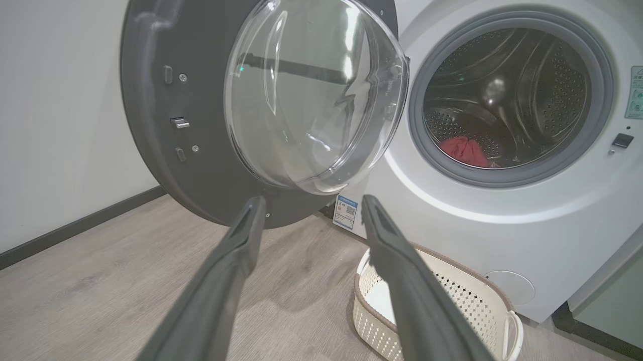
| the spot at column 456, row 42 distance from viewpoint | 45 cm |
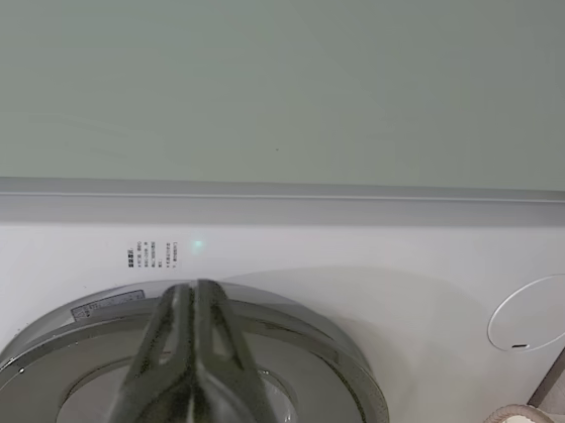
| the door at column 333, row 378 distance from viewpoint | 52 cm |
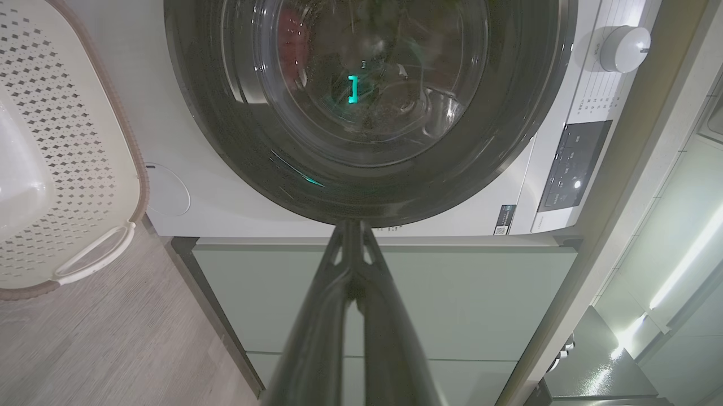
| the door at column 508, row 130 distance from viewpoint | 37 cm |
